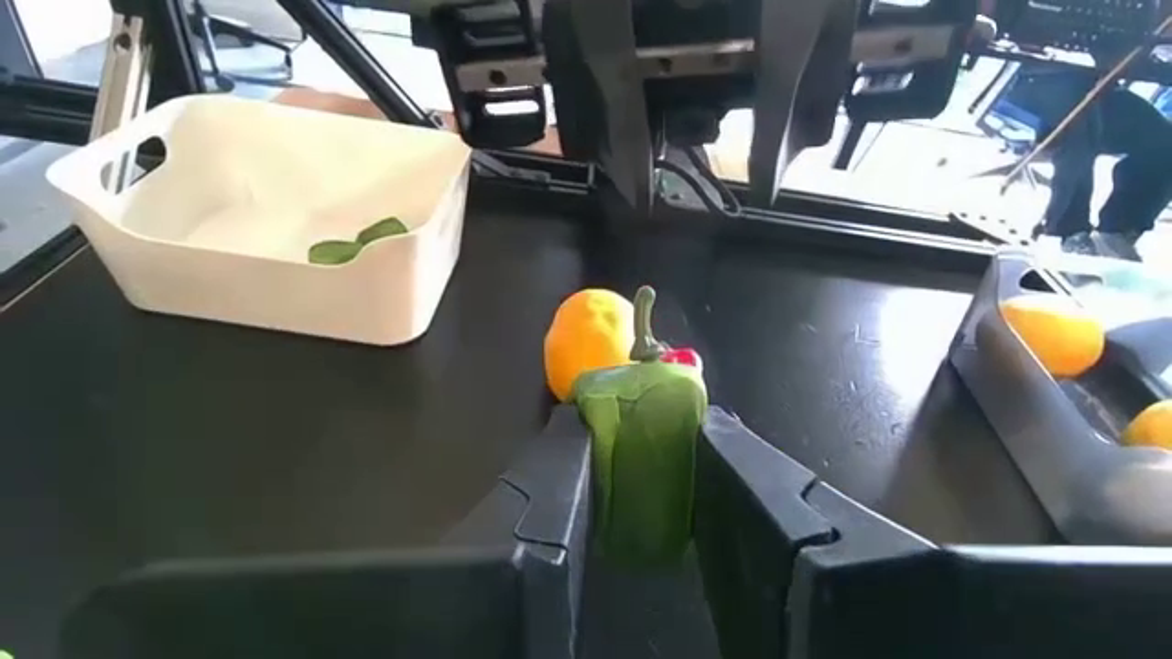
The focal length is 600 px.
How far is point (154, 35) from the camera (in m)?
0.415
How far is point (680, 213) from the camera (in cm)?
50.4
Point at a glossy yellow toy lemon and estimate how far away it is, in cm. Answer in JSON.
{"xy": [1141, 427], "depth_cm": 32.8}
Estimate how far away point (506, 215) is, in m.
0.491
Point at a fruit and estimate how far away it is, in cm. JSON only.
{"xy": [1059, 332], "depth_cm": 38.2}
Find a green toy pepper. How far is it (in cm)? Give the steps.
Location: (641, 401)
Endpoints: (593, 435), (701, 417)
Apparent span = √((701 − 593)² + (435 − 417)²) = 109 px
Actual span ≈ 1.8 cm
Depth = focal length × actual span ÷ apparent span = 600 × 1.8 ÷ 109 = 9.9 cm
